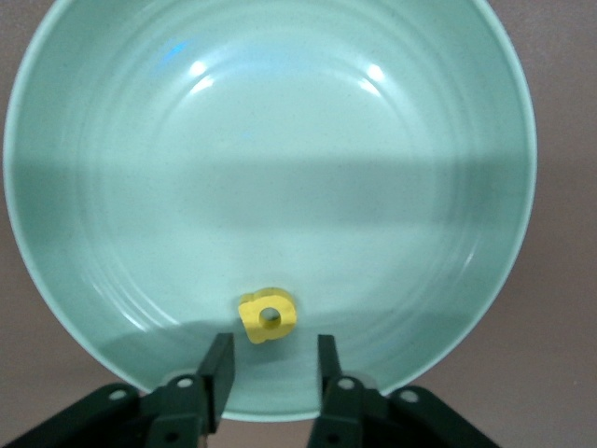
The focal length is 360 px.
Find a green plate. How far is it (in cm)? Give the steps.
Pixel: (113, 187)
Endpoints: (8, 210), (530, 210)
Size in pixels = 530 - 8 = 522 px
Actual size ≈ 19.7 cm
Depth = focal length · actual size / size in pixels = 360 · 19.7 / 522 = 13.6 cm
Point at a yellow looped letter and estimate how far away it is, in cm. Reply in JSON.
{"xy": [268, 316], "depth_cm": 17.3}
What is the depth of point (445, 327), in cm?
16.8
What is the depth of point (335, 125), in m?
0.151
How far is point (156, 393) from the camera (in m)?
0.120
